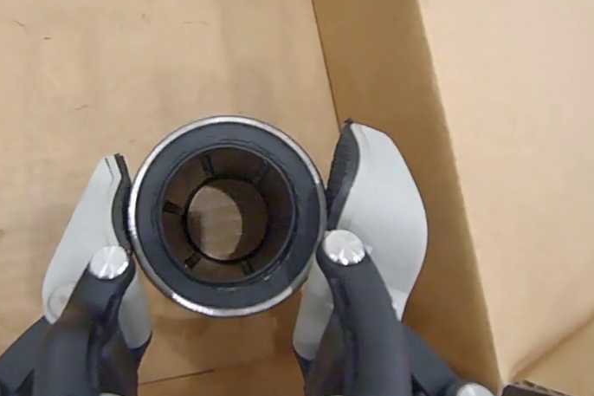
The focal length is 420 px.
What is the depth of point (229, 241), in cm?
17.2
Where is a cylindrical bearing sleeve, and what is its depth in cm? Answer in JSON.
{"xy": [225, 288], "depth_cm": 10.2}
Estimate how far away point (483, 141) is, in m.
0.123
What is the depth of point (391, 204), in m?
0.097
